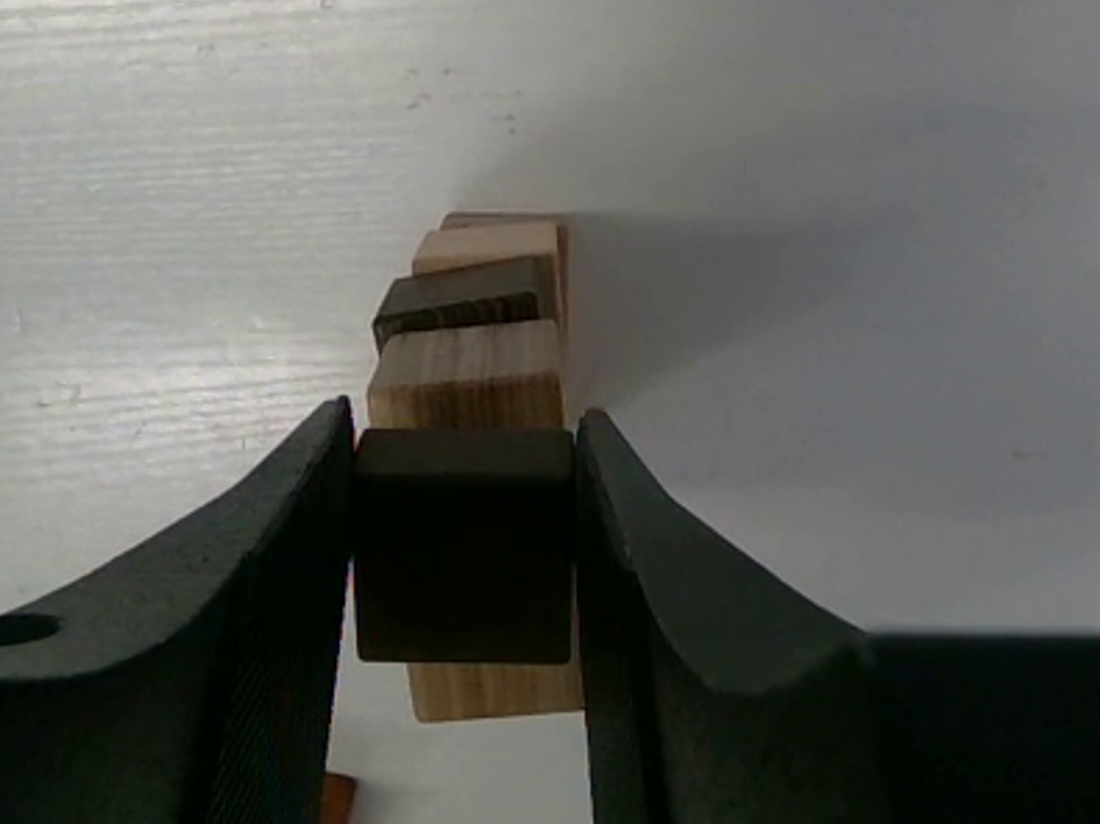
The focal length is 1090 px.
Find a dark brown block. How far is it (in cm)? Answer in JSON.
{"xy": [460, 513], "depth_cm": 13.8}
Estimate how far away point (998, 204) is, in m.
0.257
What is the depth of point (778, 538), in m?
0.282
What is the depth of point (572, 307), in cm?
26.9
